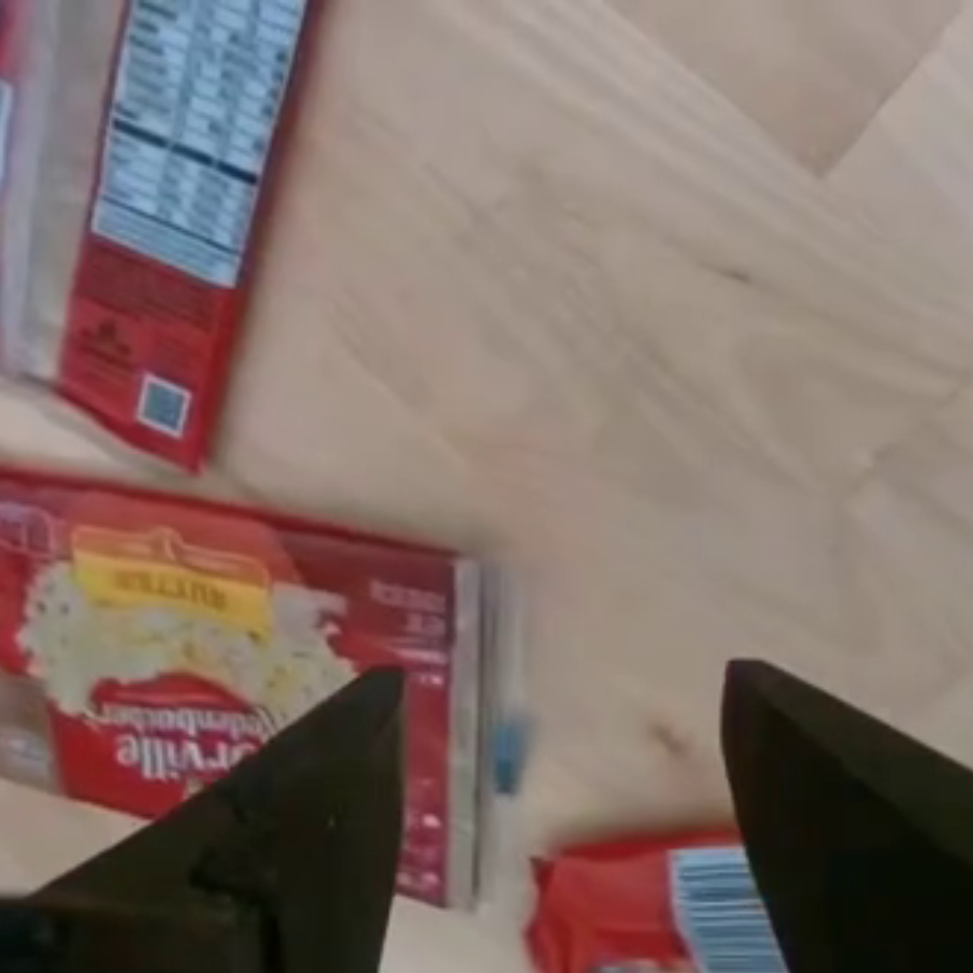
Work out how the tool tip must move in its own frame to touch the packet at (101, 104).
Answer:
Left: 9.8 cm; up: 7.3 cm; forward: 15.1 cm
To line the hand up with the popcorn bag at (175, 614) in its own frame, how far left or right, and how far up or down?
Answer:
Left: 9.0 cm; down: 5.4 cm
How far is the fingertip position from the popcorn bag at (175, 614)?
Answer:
About 17.3 cm
